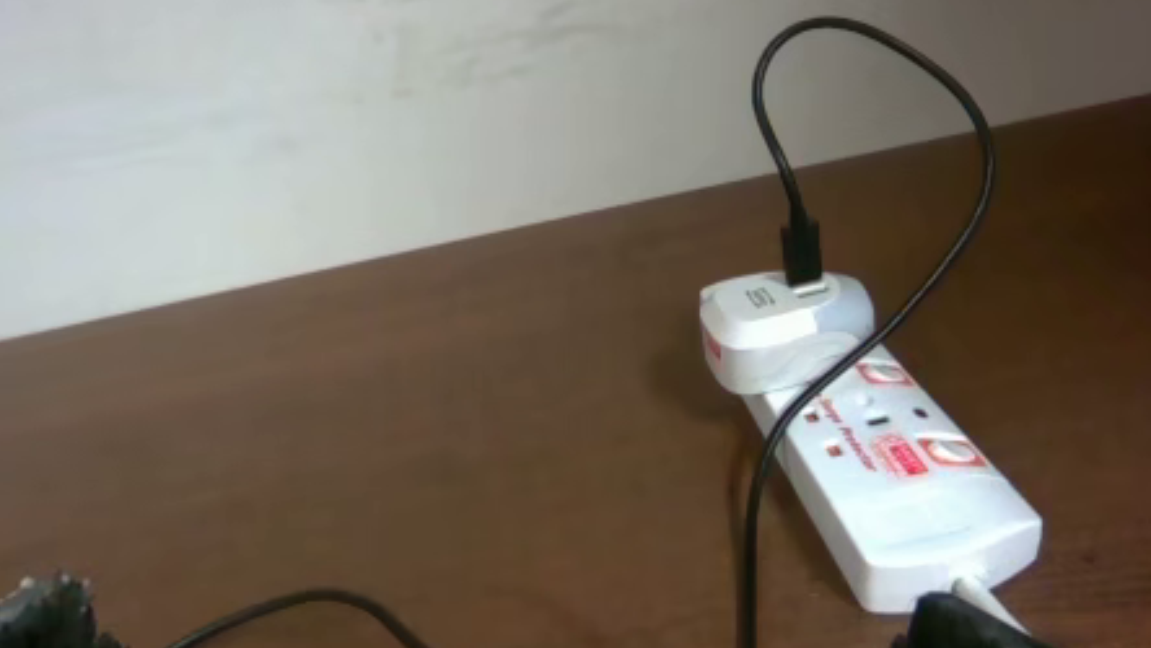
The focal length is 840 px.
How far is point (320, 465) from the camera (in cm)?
42.0
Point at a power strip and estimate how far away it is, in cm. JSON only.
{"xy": [924, 519], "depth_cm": 28.4}
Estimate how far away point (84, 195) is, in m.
0.582
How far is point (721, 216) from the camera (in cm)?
58.3
